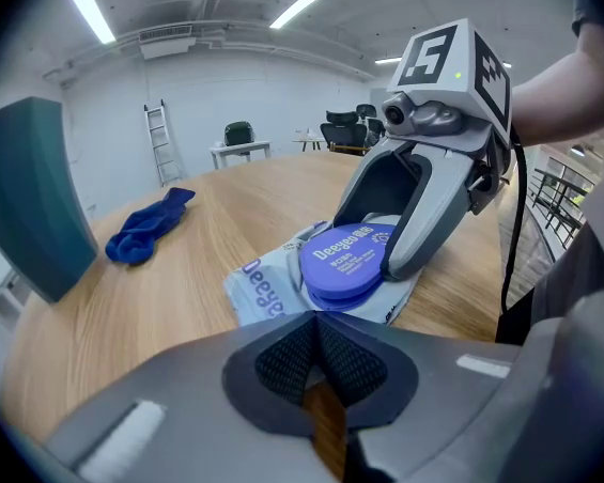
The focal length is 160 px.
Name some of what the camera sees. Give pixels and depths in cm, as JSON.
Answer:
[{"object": "pouch", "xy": [259, 293], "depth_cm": 11.3}, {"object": "lid", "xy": [342, 264], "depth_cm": 11.3}]

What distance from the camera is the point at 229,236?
0.658 ft

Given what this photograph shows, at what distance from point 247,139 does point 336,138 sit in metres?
0.989

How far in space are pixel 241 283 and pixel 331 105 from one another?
5.496m

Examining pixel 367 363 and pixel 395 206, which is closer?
pixel 367 363

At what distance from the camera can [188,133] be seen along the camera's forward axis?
2.520 m

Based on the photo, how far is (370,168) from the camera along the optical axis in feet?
0.459

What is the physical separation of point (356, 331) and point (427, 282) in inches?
3.95

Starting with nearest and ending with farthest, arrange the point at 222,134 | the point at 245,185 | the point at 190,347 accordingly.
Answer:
the point at 190,347
the point at 245,185
the point at 222,134

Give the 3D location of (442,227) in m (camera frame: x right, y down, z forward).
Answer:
(0.079, -0.007, 0.072)

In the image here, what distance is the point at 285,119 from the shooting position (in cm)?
340.3

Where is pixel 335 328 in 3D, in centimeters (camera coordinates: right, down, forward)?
(1.7, 4.7, 8.0)

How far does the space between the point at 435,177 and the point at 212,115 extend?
4.099 m

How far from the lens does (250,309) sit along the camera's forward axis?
0.352 ft

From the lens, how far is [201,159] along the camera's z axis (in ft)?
9.626

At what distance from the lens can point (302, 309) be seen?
10.1 cm

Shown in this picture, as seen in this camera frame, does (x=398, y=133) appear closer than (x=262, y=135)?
Yes

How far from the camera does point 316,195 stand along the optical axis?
0.934 feet
